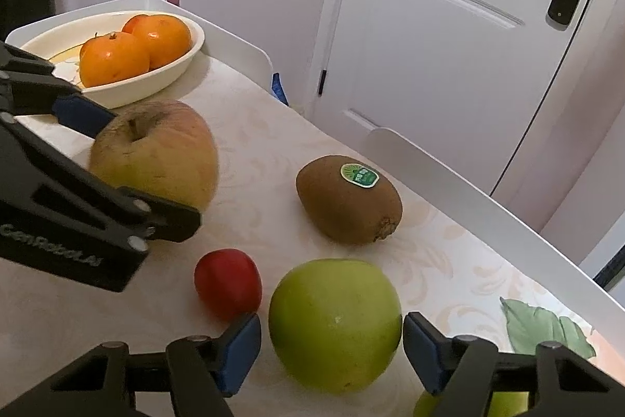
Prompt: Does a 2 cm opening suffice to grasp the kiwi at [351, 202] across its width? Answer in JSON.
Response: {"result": false}

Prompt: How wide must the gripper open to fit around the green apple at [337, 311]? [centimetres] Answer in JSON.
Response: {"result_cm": 4.5}

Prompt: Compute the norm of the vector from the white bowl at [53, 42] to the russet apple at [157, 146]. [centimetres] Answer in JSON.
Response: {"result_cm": 30.5}

